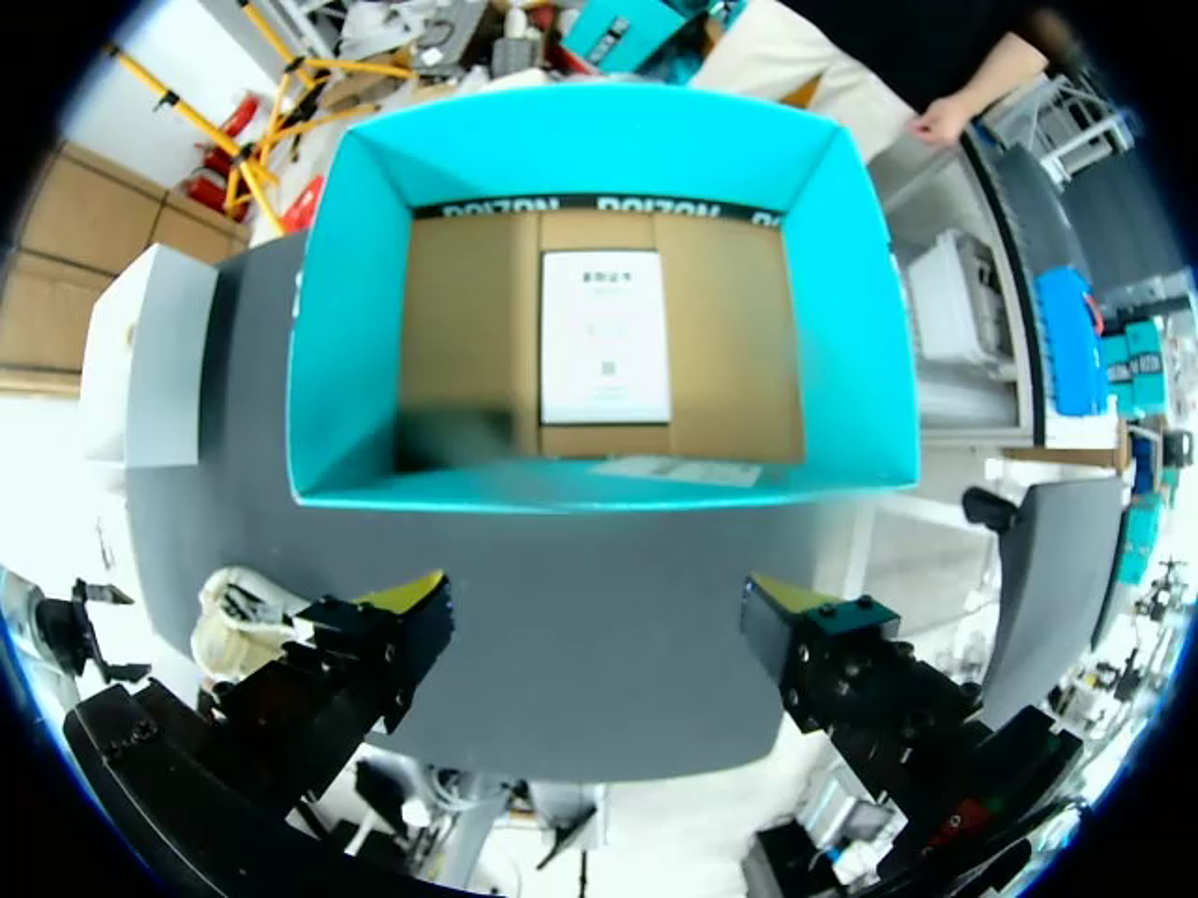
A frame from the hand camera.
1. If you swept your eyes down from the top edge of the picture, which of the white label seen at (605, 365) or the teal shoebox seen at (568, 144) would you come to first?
The teal shoebox.
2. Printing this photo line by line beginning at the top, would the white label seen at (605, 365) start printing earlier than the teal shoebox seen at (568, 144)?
No.
